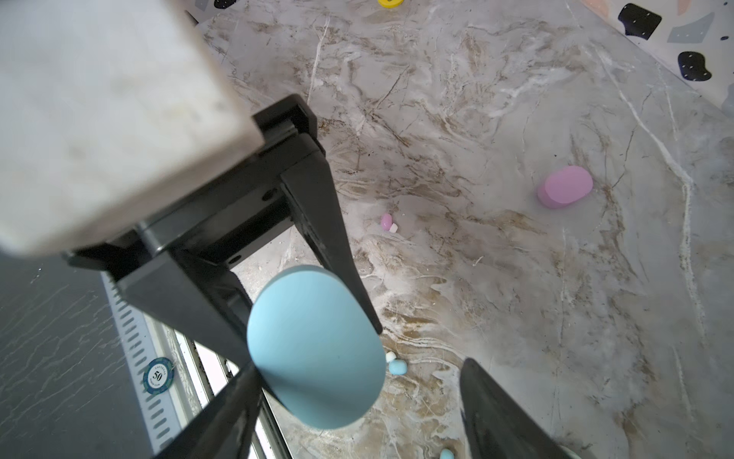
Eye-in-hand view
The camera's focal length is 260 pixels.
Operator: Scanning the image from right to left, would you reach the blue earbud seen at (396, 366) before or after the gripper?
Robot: before
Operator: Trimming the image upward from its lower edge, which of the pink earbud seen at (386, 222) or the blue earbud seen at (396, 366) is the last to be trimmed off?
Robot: the pink earbud
